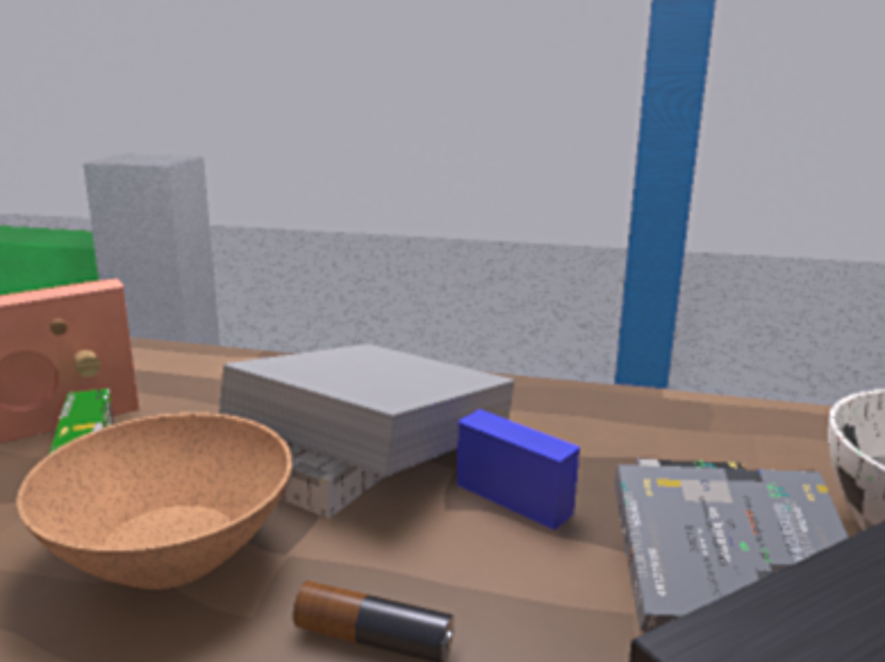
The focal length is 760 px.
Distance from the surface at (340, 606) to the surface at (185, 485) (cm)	14.4
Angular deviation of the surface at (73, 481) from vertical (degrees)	33
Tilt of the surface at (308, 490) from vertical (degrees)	1
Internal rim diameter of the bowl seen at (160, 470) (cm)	12.8
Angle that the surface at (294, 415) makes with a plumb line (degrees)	13
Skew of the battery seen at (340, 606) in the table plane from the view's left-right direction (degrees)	16
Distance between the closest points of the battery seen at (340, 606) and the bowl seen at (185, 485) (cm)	3.5
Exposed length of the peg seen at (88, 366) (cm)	1.3
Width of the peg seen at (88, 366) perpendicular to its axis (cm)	1.5
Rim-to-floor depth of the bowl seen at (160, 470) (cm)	4.3
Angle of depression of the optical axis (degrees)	20
